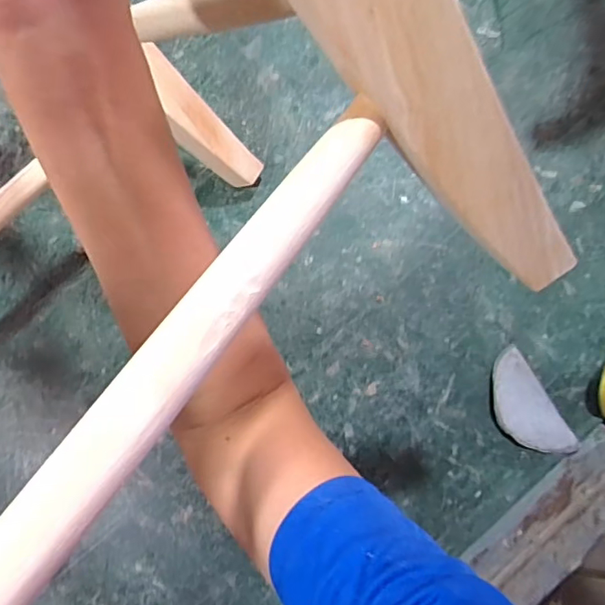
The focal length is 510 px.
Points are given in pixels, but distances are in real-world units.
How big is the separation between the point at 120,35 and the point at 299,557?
225mm

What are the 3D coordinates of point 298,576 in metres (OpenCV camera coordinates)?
(-0.002, 0.118, 0.221)

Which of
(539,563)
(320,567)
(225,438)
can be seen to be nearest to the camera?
(320,567)

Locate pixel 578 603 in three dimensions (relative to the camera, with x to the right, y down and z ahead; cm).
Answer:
(61.7, 67.3, 114.7)

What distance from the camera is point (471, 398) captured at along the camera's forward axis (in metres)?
0.544

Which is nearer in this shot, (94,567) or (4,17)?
(4,17)

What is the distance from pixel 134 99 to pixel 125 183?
34mm

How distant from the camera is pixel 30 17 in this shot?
0.174 meters

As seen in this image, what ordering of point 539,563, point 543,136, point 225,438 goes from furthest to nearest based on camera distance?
point 543,136, point 539,563, point 225,438

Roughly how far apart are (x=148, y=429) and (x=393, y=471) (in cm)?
41.4

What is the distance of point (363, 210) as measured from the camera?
57.8cm

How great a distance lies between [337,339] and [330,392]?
0.188 feet

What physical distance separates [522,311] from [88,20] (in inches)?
19.75

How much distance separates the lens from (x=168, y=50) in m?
0.614

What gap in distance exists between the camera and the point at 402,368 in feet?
1.811

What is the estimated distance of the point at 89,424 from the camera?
0.173m

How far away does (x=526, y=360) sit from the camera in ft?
1.787

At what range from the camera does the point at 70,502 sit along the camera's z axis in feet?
0.537

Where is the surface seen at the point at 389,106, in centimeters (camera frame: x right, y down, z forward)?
(3.5, -8.0, 20.8)

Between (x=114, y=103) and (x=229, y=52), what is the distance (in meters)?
0.470

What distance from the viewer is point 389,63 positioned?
197 mm

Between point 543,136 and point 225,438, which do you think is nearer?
point 225,438

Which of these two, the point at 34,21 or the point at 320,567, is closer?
the point at 34,21
